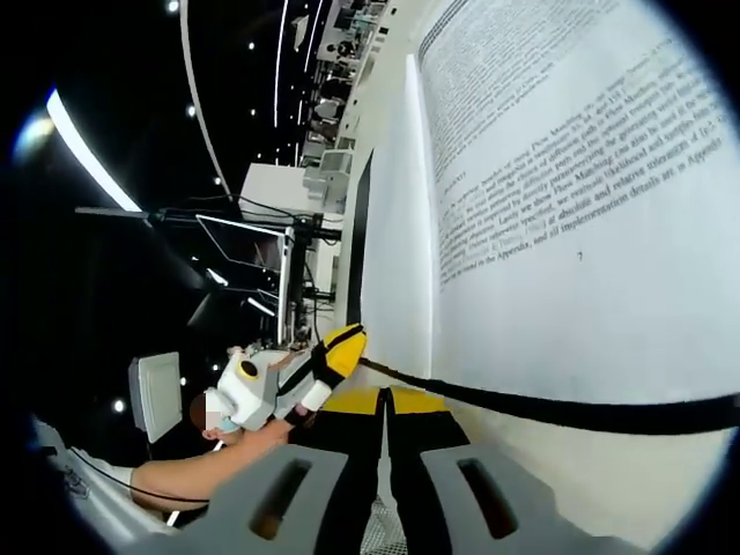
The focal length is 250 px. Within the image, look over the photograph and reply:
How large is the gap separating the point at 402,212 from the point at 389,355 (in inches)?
3.86

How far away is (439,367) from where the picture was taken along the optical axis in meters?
0.10

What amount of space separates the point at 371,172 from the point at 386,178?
117 mm

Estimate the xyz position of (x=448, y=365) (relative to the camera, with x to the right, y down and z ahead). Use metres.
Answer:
(0.027, 0.034, 0.092)

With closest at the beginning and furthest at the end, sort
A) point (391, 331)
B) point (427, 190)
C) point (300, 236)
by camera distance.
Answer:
point (427, 190)
point (391, 331)
point (300, 236)

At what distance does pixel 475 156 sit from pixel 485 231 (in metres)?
0.03

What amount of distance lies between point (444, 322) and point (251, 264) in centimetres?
83.0

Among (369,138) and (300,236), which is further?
(300,236)

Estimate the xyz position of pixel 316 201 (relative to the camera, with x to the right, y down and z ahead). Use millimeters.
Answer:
(-1129, -1431, 4057)

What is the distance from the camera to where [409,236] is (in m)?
0.14

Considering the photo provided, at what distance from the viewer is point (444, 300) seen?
0.10 m

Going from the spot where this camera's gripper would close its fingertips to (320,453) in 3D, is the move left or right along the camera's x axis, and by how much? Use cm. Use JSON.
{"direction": "left", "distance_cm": 2.1}

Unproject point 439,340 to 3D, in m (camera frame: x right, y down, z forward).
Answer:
(0.026, 0.025, 0.100)

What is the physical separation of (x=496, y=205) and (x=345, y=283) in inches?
15.06

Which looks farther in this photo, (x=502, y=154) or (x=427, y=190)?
(x=427, y=190)

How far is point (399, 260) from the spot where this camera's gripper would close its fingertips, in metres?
0.08

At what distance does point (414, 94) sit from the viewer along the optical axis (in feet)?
0.51

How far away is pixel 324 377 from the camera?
225 millimetres

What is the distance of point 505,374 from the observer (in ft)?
0.20

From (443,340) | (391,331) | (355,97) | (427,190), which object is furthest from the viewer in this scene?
(355,97)

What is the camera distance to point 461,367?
8.3cm

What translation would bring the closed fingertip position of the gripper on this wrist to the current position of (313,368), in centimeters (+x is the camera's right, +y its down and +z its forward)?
(-8.1, 3.8, 13.9)

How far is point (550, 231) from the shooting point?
0.05 metres

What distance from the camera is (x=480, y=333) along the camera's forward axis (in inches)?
2.93

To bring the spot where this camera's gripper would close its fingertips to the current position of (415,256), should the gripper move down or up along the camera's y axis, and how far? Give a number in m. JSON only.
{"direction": "up", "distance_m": 0.076}

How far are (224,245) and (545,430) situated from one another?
0.79 m
